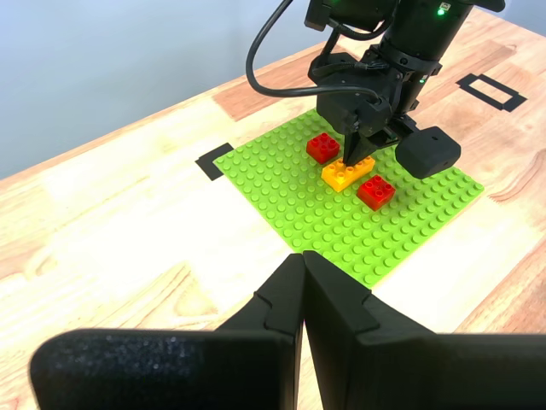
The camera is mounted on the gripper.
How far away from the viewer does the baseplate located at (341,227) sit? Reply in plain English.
The camera is separated from the baseplate located at (341,227) by 39.1 cm.

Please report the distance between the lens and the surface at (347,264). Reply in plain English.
In this image, the depth of the surface at (347,264) is roughly 36.3 cm.

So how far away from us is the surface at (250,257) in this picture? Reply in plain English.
From where the picture was taken, the surface at (250,257) is about 37.1 cm away.

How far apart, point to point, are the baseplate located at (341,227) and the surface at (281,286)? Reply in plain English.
As the crow flies, the baseplate located at (341,227) to the surface at (281,286) is 32.4 cm.

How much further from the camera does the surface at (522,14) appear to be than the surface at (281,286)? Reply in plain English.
In this image, the surface at (522,14) is behind the surface at (281,286) by roughly 152.5 cm.

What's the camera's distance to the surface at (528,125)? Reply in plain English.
The image puts the surface at (528,125) at a depth of 51.1 cm.

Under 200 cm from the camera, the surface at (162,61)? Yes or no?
Yes.

